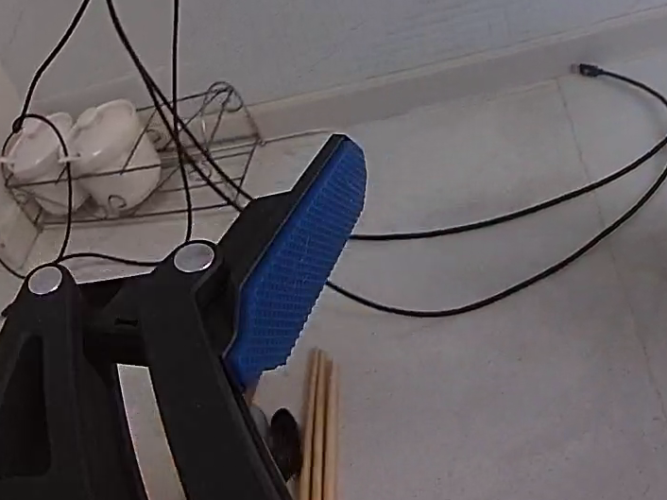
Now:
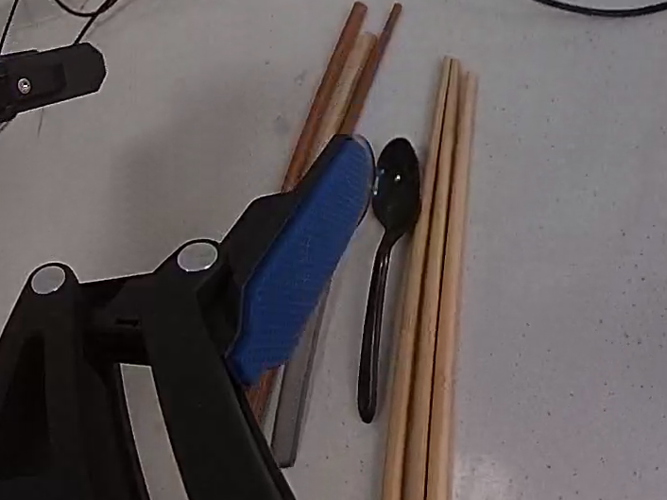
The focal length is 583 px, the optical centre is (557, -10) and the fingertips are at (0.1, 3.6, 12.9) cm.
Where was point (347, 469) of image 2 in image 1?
out of view
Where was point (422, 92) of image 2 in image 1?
[298, 374]
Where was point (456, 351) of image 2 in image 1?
out of view
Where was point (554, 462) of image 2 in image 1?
out of view
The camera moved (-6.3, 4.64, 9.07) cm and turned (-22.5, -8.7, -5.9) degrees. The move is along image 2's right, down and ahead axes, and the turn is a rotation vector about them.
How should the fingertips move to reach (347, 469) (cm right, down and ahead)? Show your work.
Same point in image 1: out of view, so can't triangulate
Depth ~ 16.2 cm
Right of the camera ~ -8.4 cm
Down from the camera ~ 19.2 cm
From the fingertips = (right, down, depth) - fingertips = (-8.4, 19.2, 16.2) - (0.1, 3.6, 12.9) = (-8.5, 15.6, 3.3) cm
Is that point where the fingertips would close? no
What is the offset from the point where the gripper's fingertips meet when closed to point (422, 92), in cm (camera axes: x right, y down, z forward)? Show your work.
Same point in image 1: (298, 374)
Lens distortion: too large to triangulate
Depth ~ 28.3 cm
Right of the camera ~ -6.7 cm
Down from the camera ~ 5.1 cm
From the fingertips = (right, down, depth) - fingertips = (-6.7, 5.1, 28.3) - (0.1, 3.6, 12.9) = (-6.8, 1.5, 15.4) cm
Is that point where the fingertips would close? no
